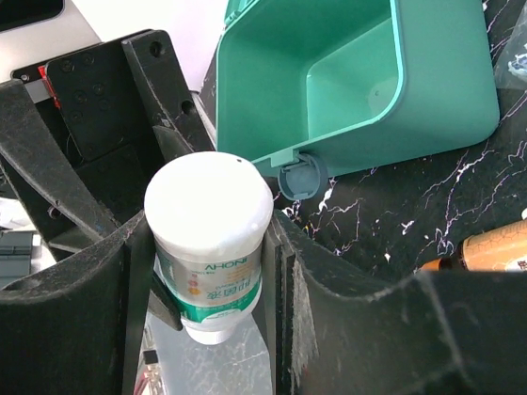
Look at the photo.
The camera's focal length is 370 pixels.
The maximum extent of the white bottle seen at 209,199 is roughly 0.069 meters.
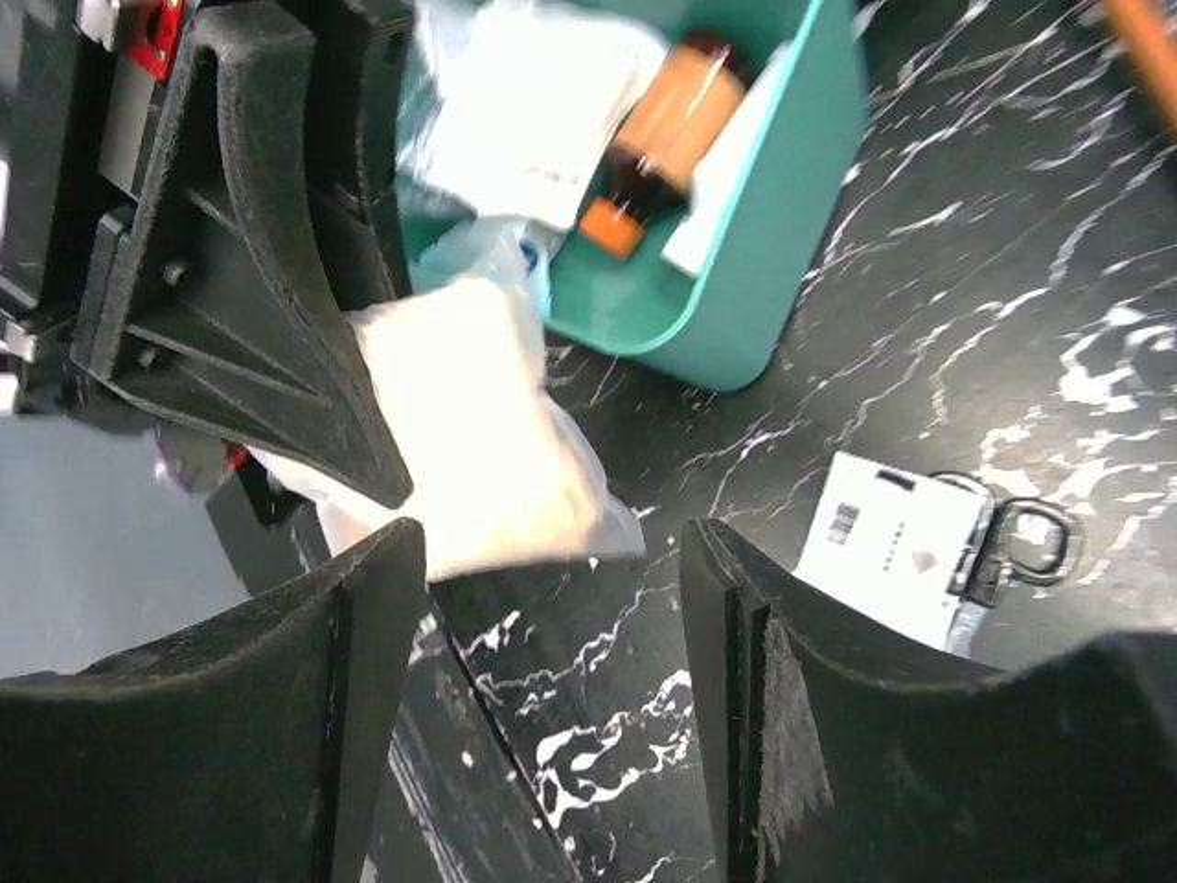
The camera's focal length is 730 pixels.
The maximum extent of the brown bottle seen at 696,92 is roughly 0.101 meters.
